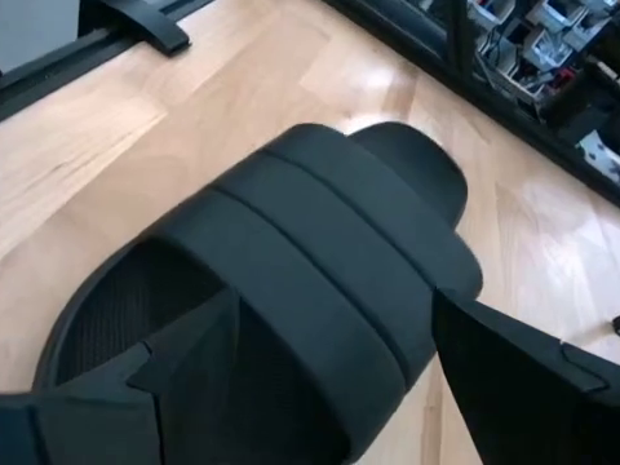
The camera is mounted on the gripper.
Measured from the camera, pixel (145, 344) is 0.071 m away.
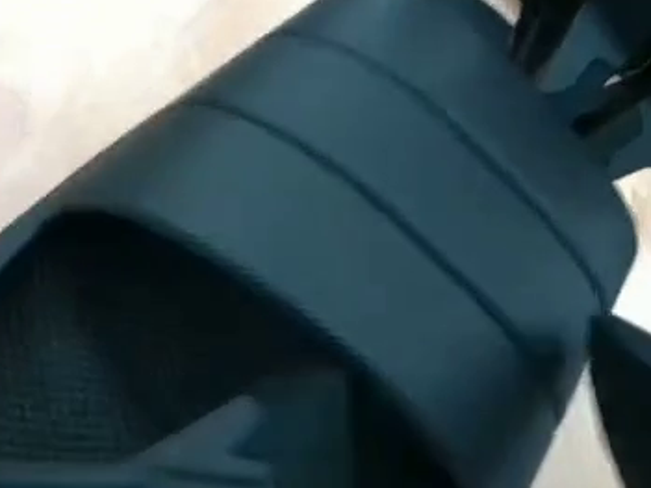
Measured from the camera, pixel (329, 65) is 0.115 m away.
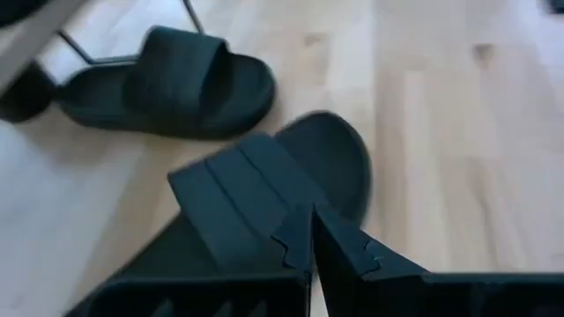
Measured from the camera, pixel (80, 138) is 0.334 m away.
